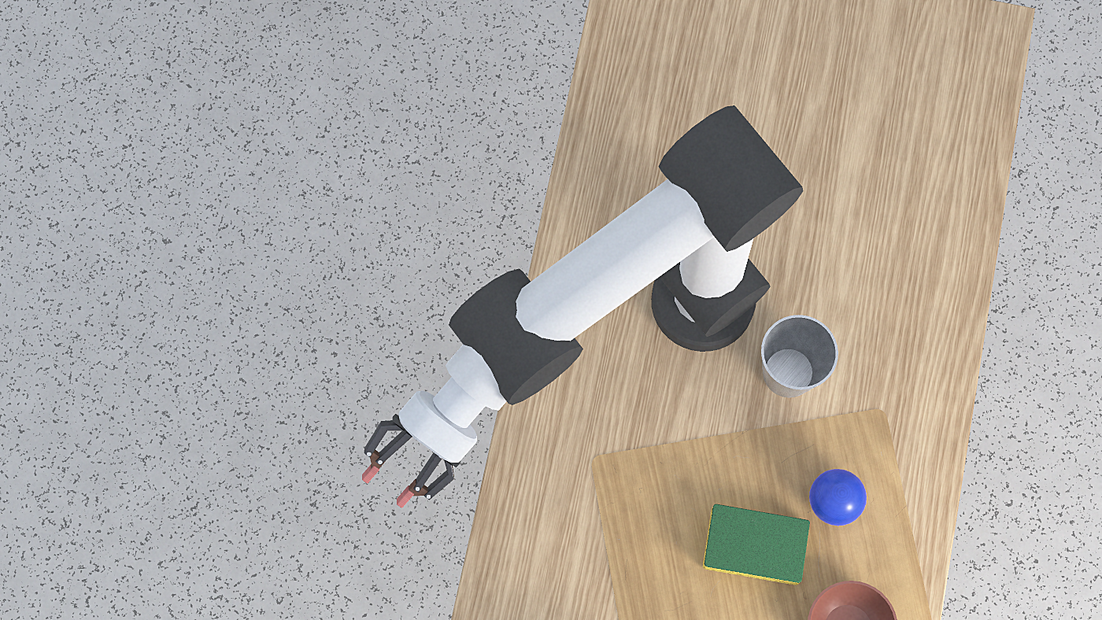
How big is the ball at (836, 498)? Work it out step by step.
Physical span ≈ 6.5 cm
Opposite edges: (818, 517), (857, 477)
Apparent span = √((857 − 818)² + (517 − 477)²) = 56 px
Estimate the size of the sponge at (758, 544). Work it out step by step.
Physical span ≈ 11.5 cm
Opposite edges: (708, 536), (805, 553)
Apparent span = √((805 − 708)² + (553 − 536)²) = 98 px
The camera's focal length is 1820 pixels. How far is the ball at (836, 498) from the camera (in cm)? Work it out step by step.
Distance from the camera = focal length × physical span ÷ apparent span = 1820 × 6.5 ÷ 56 = 211.2 cm
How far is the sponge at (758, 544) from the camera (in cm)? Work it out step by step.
Distance from the camera = focal length × physical span ÷ apparent span = 1820 × 11.5 ÷ 98 = 213.6 cm
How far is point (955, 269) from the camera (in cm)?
224.7
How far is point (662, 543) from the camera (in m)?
2.158
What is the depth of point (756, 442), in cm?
219.0
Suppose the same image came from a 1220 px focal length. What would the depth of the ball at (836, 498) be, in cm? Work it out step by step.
Distance from the camera = focal length × physical span ÷ apparent span = 1220 × 6.5 ÷ 56 = 141.6 cm
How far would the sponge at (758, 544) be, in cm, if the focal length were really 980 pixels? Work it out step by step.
Distance from the camera = focal length × physical span ÷ apparent span = 980 × 11.5 ÷ 98 = 115.0 cm
